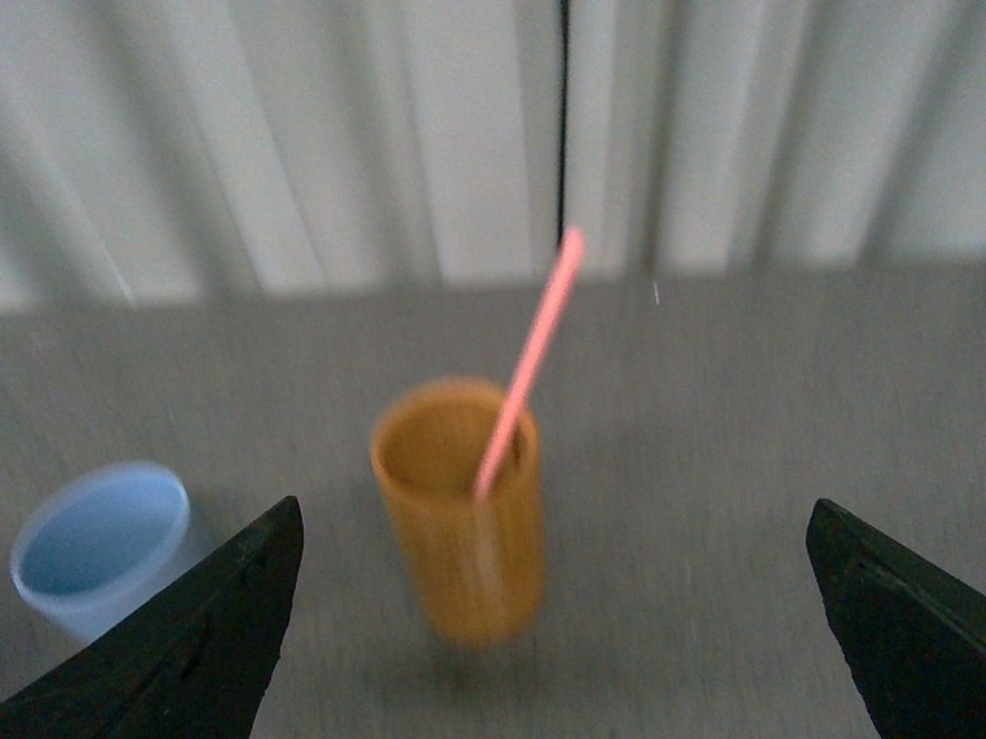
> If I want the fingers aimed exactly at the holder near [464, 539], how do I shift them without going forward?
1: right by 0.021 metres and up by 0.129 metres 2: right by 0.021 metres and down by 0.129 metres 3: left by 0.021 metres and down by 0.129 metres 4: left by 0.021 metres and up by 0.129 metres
3: left by 0.021 metres and down by 0.129 metres
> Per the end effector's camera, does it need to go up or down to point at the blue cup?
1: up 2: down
2: down
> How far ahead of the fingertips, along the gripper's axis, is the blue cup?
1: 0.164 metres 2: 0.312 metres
1: 0.164 metres
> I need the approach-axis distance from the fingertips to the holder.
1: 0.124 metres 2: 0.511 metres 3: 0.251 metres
1: 0.124 metres
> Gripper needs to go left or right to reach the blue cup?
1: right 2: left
2: left
